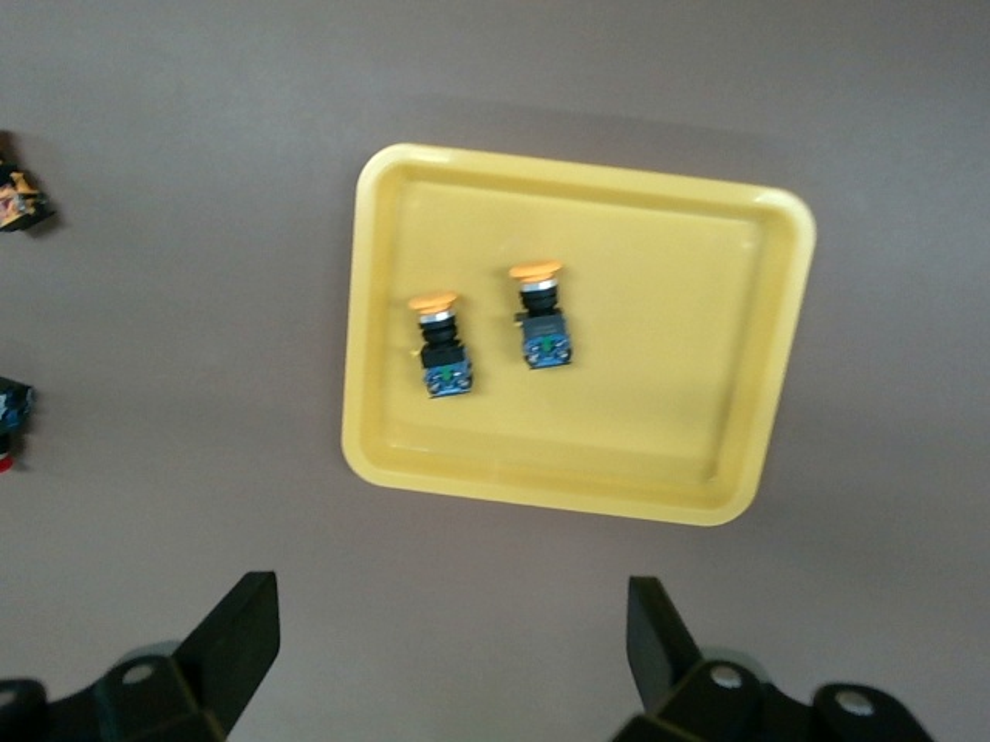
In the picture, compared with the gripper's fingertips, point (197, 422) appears higher.
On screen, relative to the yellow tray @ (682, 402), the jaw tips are lower.
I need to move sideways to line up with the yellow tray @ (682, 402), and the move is 16.4 cm to the right.
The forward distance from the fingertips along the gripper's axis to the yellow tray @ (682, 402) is 32.5 cm.
